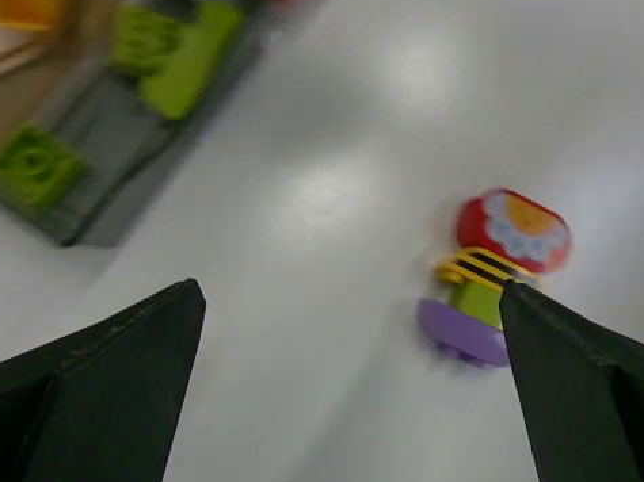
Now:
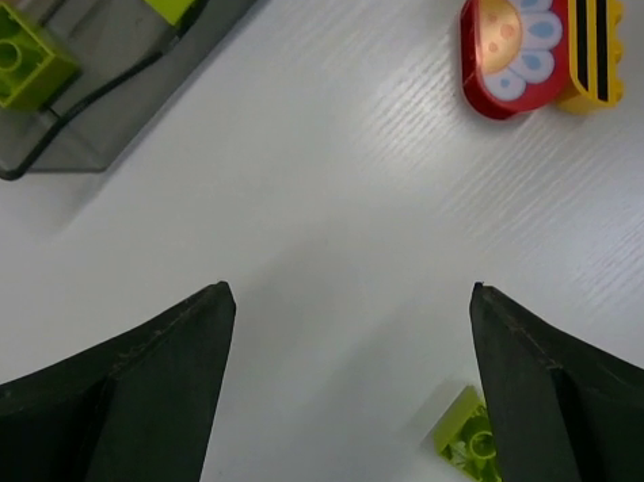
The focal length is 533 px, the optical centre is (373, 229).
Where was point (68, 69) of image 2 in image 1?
[79, 168]
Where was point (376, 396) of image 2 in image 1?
[363, 397]
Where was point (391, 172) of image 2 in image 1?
[346, 216]
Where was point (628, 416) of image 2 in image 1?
on the gripper
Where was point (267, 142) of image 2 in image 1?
[247, 207]
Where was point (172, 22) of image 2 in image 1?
[178, 120]
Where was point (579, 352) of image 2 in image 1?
on the gripper
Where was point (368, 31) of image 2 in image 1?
[313, 116]
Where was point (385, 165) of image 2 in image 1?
[341, 212]
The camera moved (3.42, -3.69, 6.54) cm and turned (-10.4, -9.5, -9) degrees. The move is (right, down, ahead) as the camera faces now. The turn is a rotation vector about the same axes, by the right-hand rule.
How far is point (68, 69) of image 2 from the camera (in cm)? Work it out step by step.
In image 1: (79, 168)
Lens distortion: small
With the camera's turn undone = (79, 168) rotated by (10.4, 9.5, 9) degrees = (195, 37)
Disparity in x = 195 - 68 = 127 px
Pixels from centre = 195 - 373 = -178 px
Depth = (focal length * move right - pixels from centre * move ahead) / disparity = (533 * 3.42 - (-178) * 6.54) / 127 = (1822.86 - (-1164.12)) / 127 = 2986.98 / 127 = 23.5 cm
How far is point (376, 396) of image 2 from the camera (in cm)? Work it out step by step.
In image 1: (363, 397)
Lens distortion: small
With the camera's turn undone = (363, 397) rotated by (10.4, 9.5, 9) degrees = (432, 300)
Disparity in y = 300 - 396 = -96 px
Pixels from centre = 300 - 229 = 71 px
Depth = (focal length * move down - pixels from centre * move ahead) / disparity = (533 * (-3.69) - 71 * 6.54) / (-96) = (-1966.77 - 464.34) / (-96) = -2431.11 / (-96) = 25.3 cm
